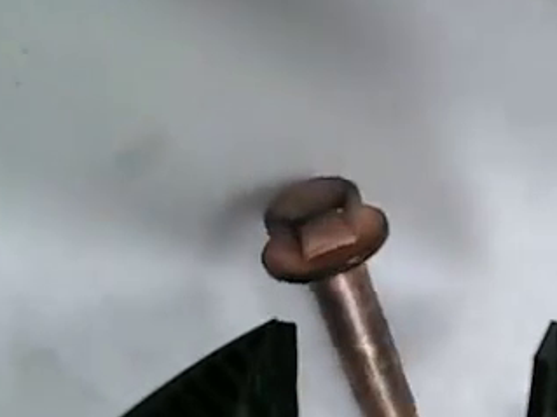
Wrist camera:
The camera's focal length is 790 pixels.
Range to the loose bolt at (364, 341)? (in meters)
Approx. 0.13 meters.

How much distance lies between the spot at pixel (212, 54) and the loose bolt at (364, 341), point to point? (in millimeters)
Approx. 53 millimeters.

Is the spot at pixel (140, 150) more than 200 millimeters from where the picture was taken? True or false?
False.

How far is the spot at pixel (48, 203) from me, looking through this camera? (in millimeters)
Approx. 138 millimeters.

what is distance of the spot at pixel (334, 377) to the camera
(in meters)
Approx. 0.15 meters.

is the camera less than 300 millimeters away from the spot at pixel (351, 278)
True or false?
True.

